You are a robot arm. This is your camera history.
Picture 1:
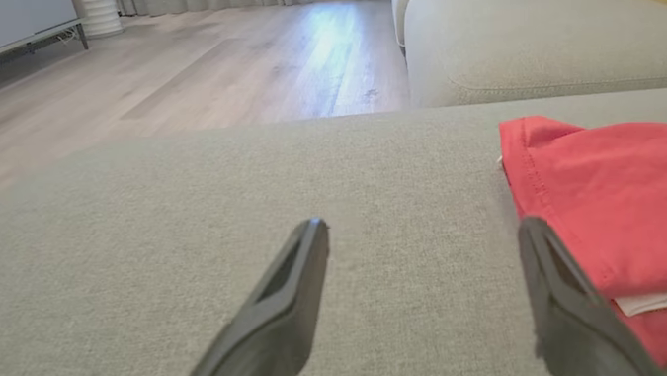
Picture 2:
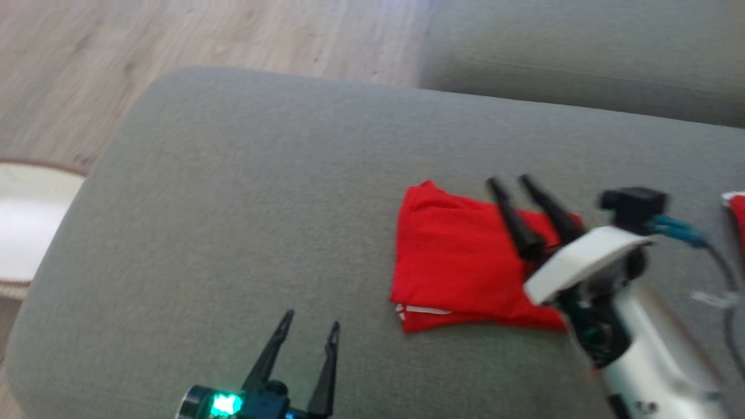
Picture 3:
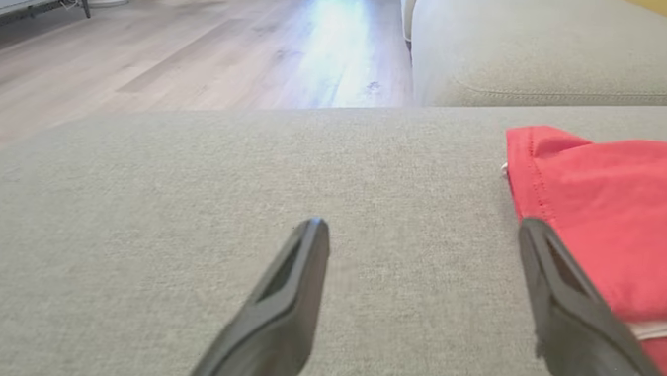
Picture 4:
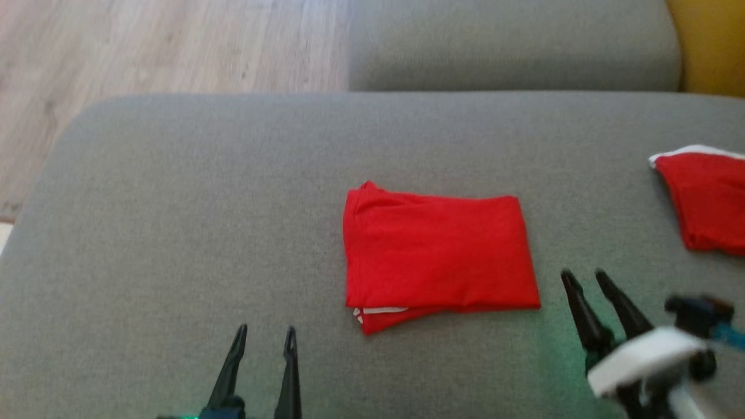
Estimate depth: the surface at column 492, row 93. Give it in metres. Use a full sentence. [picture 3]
The range from the camera to the surface at column 492, row 93 is 0.62 meters.

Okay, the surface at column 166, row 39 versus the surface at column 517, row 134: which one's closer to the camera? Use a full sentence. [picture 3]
When the surface at column 166, row 39 and the surface at column 517, row 134 are compared by distance to the camera, the closer is the surface at column 517, row 134.

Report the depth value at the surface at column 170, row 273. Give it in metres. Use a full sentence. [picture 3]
The surface at column 170, row 273 appears at a camera distance of 0.26 meters.

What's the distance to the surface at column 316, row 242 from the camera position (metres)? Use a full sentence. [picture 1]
The depth at the surface at column 316, row 242 is 0.10 meters.

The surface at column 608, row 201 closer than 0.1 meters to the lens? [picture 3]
nope

